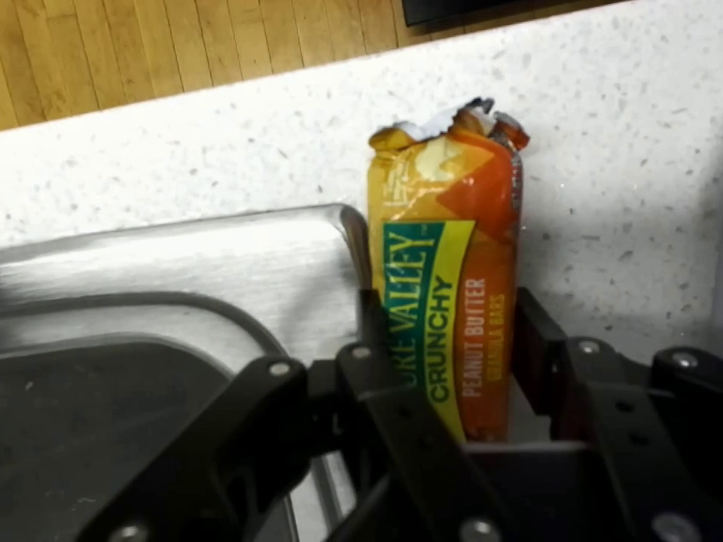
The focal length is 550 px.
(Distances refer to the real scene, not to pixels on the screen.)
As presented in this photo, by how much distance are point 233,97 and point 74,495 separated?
309 millimetres

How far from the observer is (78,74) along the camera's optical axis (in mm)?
1035

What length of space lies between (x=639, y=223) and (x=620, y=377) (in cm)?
7.1

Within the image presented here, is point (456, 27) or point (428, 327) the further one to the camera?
point (456, 27)

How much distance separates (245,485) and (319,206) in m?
0.096

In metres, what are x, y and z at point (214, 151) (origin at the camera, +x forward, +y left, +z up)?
(0.177, 0.048, 0.039)

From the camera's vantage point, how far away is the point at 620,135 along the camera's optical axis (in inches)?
6.48

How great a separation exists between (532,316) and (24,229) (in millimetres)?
171

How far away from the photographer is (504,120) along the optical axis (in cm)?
14.9

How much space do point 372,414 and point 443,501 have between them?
0.025 m

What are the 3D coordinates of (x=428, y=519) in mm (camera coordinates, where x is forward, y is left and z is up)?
(72, -9, -32)

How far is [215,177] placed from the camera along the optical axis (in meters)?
0.179

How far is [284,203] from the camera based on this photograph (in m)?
0.179

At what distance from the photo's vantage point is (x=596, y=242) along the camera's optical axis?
0.172 meters

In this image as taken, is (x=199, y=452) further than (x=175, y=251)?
No

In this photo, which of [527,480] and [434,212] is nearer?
[527,480]

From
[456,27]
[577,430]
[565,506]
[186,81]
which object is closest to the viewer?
[565,506]

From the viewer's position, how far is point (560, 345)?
5.40 inches

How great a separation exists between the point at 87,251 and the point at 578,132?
164 millimetres

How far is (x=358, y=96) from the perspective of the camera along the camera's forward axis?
169 millimetres

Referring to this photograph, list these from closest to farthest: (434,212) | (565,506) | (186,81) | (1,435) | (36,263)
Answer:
(565,506)
(434,212)
(36,263)
(1,435)
(186,81)

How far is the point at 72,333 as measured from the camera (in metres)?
0.199

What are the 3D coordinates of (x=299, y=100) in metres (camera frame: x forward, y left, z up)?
(0.171, 0.020, 0.054)
